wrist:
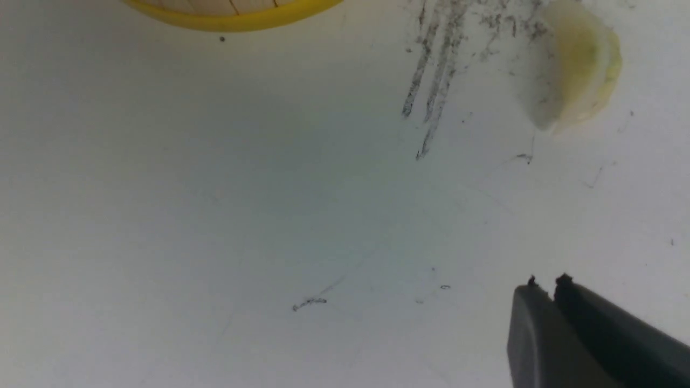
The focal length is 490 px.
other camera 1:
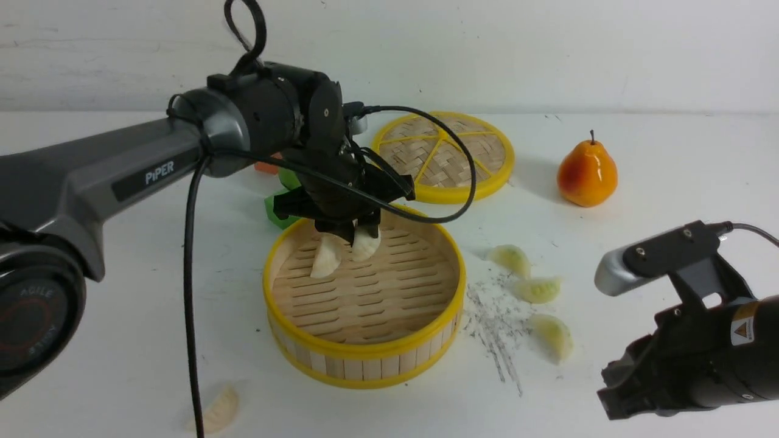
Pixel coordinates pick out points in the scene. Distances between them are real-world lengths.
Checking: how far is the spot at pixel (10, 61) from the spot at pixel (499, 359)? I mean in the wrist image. 31 centimetres.
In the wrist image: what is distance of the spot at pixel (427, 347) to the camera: 23 centimetres.
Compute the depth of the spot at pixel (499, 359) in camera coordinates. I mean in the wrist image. 22 centimetres.
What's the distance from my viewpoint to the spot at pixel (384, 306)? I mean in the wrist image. 23 centimetres.
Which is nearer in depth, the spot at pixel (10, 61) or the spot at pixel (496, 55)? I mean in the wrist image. The spot at pixel (496, 55).
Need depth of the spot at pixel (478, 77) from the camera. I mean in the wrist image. 24 centimetres.
